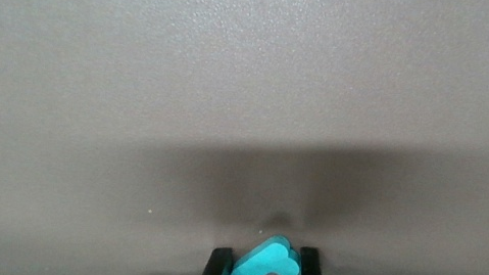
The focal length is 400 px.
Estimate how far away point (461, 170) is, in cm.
15.3
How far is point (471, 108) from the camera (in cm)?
15.1
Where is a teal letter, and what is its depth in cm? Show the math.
Pixel: (263, 262)
Endpoints: (232, 268), (298, 254)
Size in pixels = √((298 - 232)² + (268 - 254)²) = 67 px
Real size ≈ 2.5 cm
Depth = focal length × real size / size in pixels = 400 × 2.5 / 67 = 14.9 cm
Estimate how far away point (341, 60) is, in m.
0.148
